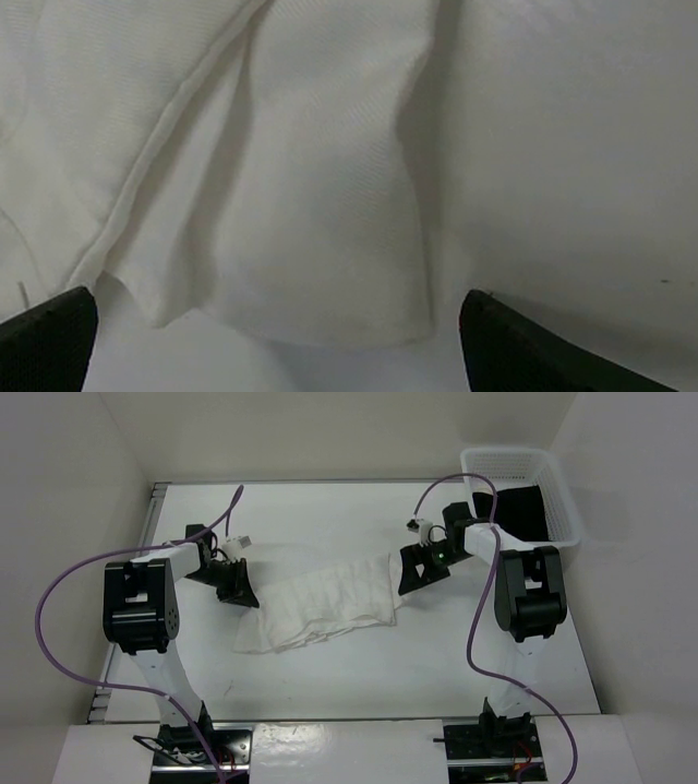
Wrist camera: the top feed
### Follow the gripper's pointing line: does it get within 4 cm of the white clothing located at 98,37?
no

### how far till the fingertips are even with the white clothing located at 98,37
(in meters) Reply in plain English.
Measured along the approach axis, the fingertips are short of the white clothing located at 98,37 by 0.068 m.

